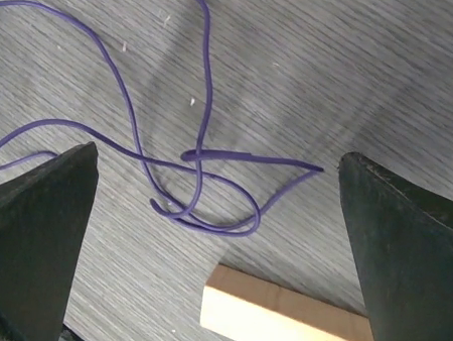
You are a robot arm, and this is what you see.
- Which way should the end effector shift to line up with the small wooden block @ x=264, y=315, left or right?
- Right.
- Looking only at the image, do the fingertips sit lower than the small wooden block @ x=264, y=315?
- No.
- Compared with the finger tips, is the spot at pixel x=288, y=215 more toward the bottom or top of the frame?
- Bottom.
